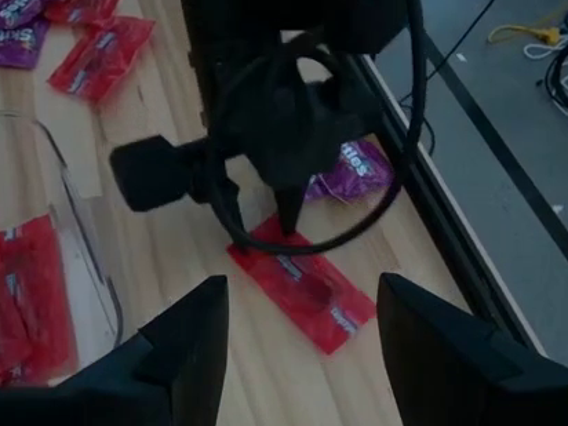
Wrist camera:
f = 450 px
Is the spot at 334,101 farther from the camera than the spot at 97,105, or is it the other way around? Format: JSON Answer: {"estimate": "spot at 97,105"}
How much depth separates the spot at 542,291 from the spot at 530,75? (Unit: cm) Format: JSON Answer: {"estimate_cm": 56.0}
Measure the straight-line distance from the spot at 530,75 to the spot at 360,330. (Unit: cm) Format: JSON Answer: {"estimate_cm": 201.3}
Is the spot at 535,213 further away from the camera than the spot at 360,330? Format: JSON Answer: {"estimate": true}
If I'm looking through this camera, how far away is the spot at 497,301? (Unit: cm) Format: JSON Answer: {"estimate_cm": 34.9}
The spot at 542,291 to the spot at 497,301, how far? (Unit: cm) Format: JSON Answer: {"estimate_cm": 123.4}
Measure the spot at 334,101 to the spot at 97,105, straight line. (Unit: cm) Format: JSON Answer: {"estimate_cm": 24.0}
